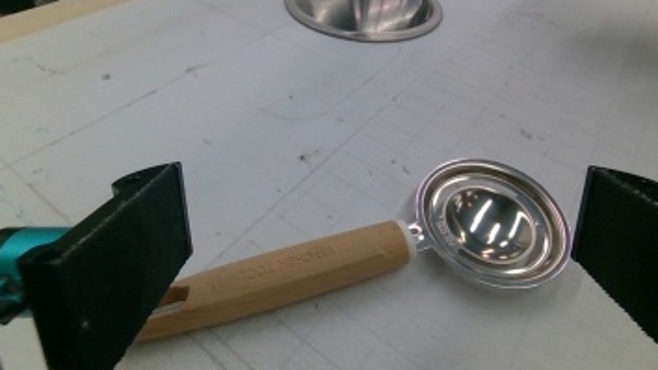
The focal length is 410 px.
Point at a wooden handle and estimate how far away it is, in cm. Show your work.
Position in the image: (272, 279)
Opposite edges: (264, 253), (279, 305)
Apparent span = √((279 - 264)² + (305 - 253)²) = 54 px
True span ≈ 2.1 cm
Distance = focal length · true span / apparent span = 410 · 2.1 / 54 = 15.9 cm
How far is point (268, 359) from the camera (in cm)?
15.2
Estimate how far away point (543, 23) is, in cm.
38.6
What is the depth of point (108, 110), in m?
0.246
